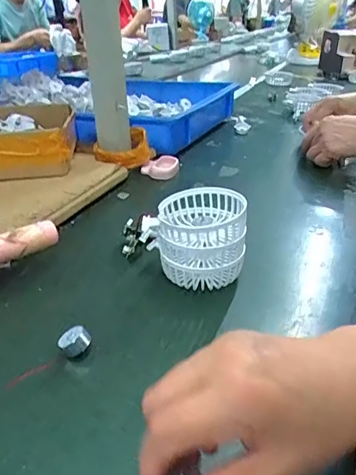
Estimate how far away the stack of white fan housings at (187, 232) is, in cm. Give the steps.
Edge pixels: (141, 227), (246, 227)
Actual span ≈ 11.3 cm
Span in the image = 246 − 141 = 105 px
Focal length ≈ 430 px
Depth = focal length × actual span ÷ span in the image = 430 × 11.3 ÷ 105 = 46.3 cm
